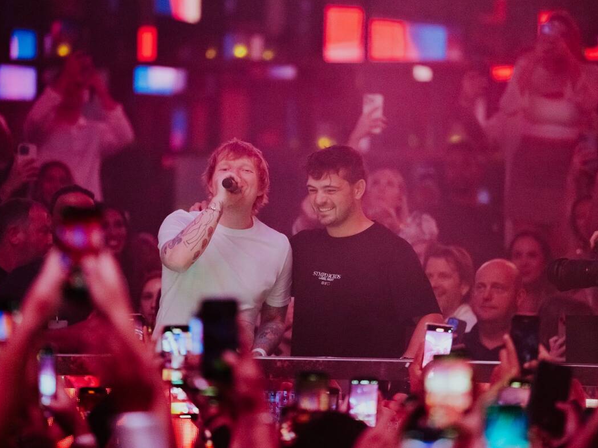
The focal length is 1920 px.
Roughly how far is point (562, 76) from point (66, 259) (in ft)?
28.1

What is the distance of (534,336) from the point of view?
17.4 ft

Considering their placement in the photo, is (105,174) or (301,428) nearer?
(301,428)

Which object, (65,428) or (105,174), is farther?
(105,174)

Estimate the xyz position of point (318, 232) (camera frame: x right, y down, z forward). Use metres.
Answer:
(0.10, 0.04, 9.84)

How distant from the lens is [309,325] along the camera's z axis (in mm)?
9672

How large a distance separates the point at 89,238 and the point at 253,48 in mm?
8156

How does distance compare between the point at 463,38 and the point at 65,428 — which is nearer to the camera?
the point at 65,428

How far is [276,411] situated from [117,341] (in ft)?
11.4

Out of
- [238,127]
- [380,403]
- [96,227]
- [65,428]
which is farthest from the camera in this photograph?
[238,127]

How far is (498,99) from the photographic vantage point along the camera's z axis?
11.1 metres

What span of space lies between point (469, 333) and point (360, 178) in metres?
1.42

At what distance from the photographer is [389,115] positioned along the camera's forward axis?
1105 centimetres

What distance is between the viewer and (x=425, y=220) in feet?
35.8

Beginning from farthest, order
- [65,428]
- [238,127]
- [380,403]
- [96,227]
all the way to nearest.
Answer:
[238,127]
[380,403]
[65,428]
[96,227]

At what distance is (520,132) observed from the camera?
1127 centimetres

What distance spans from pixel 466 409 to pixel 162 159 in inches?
263

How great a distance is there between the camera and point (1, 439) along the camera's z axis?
3.02 meters

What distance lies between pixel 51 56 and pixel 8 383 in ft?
26.5

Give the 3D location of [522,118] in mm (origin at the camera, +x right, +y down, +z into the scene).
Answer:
(1309, -618, 11277)

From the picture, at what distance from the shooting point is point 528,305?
35.6 ft

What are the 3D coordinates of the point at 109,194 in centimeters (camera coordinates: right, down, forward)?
(-107, -17, 1091)

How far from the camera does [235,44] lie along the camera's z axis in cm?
1105
